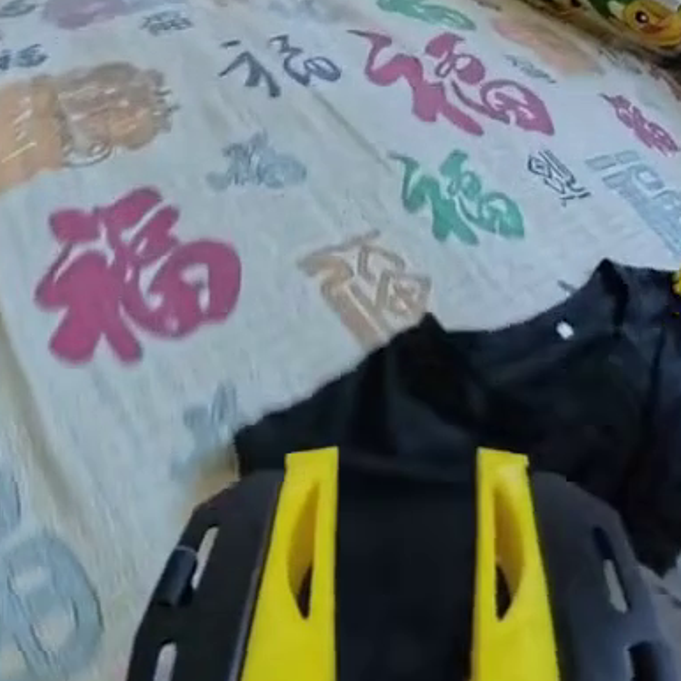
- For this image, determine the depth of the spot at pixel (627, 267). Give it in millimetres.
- Around 443 mm
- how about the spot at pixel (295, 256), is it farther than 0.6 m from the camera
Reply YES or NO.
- NO
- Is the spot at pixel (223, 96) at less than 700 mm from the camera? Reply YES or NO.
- YES
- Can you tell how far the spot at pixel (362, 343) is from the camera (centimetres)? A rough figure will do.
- Around 36 cm
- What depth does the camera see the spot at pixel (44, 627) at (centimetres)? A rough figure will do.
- Around 23 cm
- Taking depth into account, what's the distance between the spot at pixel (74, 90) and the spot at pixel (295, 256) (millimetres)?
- Around 330 mm
